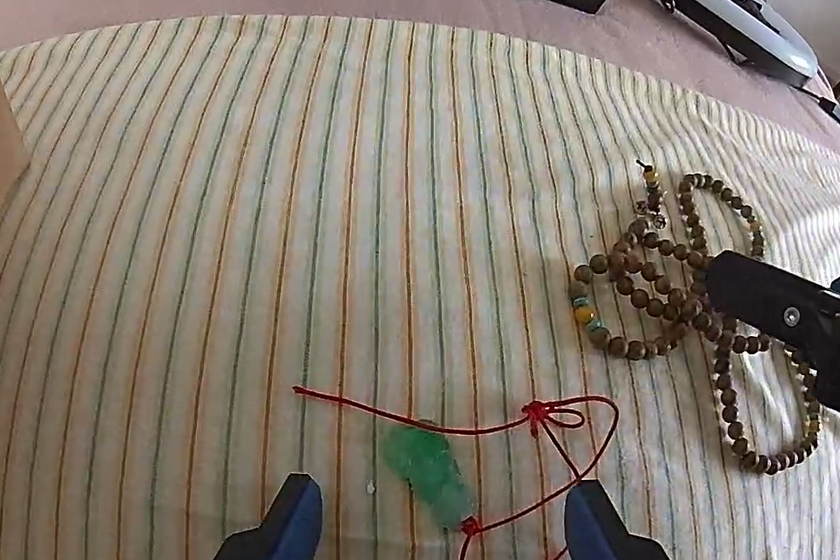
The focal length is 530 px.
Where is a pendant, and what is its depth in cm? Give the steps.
Pixel: (424, 469)
Edge pixels: (393, 425), (469, 516)
Apparent span = sqrt((469 - 393)^2 + (516 - 425)^2) = 119 px
Real span: about 3.1 cm
Depth = focal length * real span / apparent span = 530 * 3.1 / 119 = 13.8 cm
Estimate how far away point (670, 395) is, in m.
0.168
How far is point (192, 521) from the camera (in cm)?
11.5
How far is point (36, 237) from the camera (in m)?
0.127
